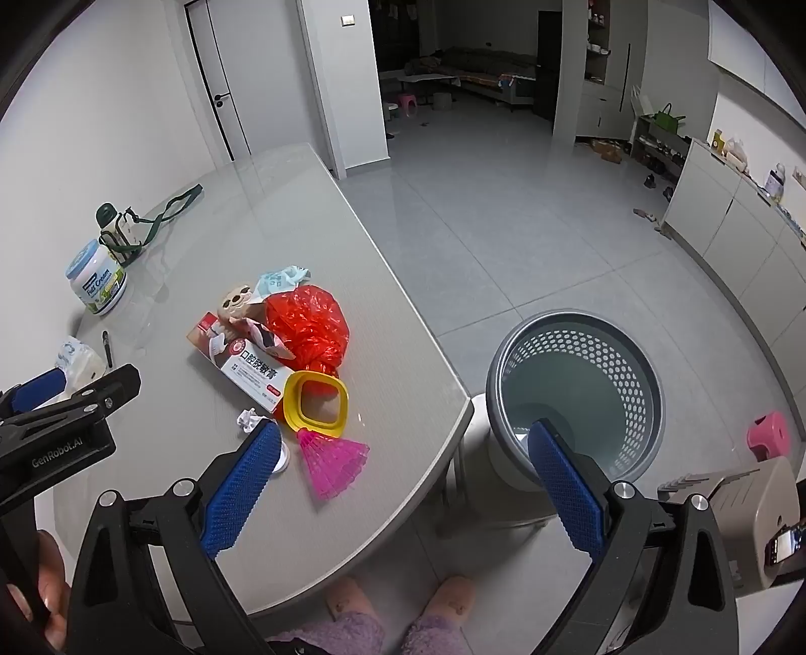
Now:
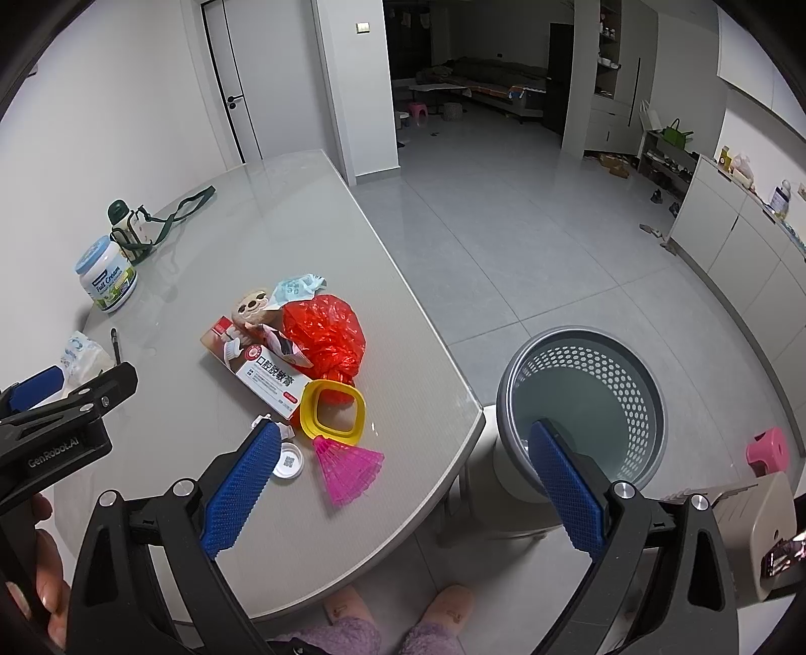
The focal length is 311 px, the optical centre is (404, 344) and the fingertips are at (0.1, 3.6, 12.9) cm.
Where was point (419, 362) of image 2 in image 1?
[404, 350]
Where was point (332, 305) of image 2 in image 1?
[314, 295]
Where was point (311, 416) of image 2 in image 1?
[295, 408]
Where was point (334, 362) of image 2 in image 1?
[316, 352]
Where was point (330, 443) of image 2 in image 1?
[313, 435]
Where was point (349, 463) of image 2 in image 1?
[334, 455]
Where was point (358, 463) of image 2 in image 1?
[342, 455]
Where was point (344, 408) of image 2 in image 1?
[328, 399]
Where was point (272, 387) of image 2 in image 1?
[255, 380]
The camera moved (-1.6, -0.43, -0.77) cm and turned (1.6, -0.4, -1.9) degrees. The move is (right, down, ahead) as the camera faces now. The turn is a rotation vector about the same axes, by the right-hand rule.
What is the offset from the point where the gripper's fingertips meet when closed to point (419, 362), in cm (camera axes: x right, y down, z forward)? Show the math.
Same point in image 1: (404, 350)
Lens distortion: small
Corrected for the turn = (404, 350) rotated by (-1.6, 0.4, 1.9) degrees = (406, 359)
Disparity in x = 406 - 419 = -13 px
Pixels from centre = 406 - 404 = 2 px
Depth = (focal length * move right - pixels from centre * move ahead) / disparity = (311 * (-1.6) - 2 * (-0.77)) / (-13) = (-497.6 - (-1.54)) / (-13) = -496.06 / (-13) = 38.2 cm
Right of the camera = (x - centre x) * depth / focal length = (419 - 404) * 38.2 / 311 = 1.8 cm
Down from the camera = (y - centre y) * depth / focal length = (362 - 344) * 38.2 / 311 = 2.2 cm
Offset = (right, down, depth) - fingertips = (1.8, 2.2, 38.2) - (0.1, 3.6, 12.9) = (1.7, -1.4, 25.3) cm
Between the fingers? no
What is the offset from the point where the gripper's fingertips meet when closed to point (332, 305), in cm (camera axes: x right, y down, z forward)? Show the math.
Same point in image 1: (314, 295)
Lens distortion: too large to triangulate
Estimated depth ~ 35.5 cm
Right of the camera ~ -8.4 cm
Down from the camera ~ -4.5 cm
Offset = (right, down, depth) - fingertips = (-8.4, -4.5, 35.5) - (0.1, 3.6, 12.9) = (-8.5, -8.1, 22.6) cm
Between the fingers? no
